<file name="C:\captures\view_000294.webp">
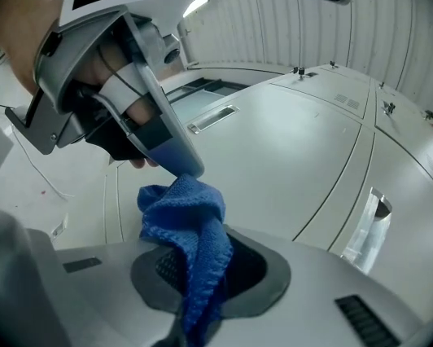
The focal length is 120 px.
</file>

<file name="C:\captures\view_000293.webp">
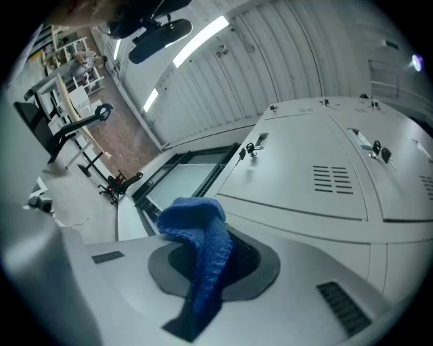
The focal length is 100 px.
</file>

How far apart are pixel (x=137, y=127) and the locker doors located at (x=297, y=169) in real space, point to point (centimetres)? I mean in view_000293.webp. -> ~510.0 centimeters
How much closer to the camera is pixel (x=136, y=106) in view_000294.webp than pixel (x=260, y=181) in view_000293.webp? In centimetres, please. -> 13.0 centimeters
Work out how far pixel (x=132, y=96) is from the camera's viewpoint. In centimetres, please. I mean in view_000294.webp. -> ~5.4 centimeters
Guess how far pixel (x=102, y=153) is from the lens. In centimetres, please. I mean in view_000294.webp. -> ~104.1 centimeters
